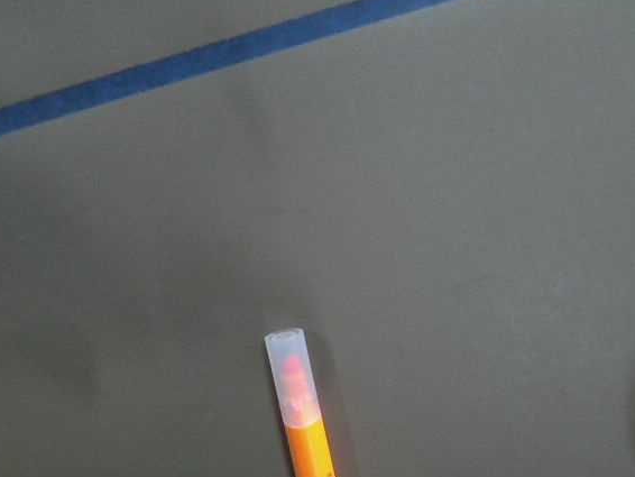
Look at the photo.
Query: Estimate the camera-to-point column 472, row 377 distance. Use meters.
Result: 0.218 meters
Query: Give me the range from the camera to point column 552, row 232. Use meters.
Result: 0.215 meters
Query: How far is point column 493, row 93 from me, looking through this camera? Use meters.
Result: 0.209 meters
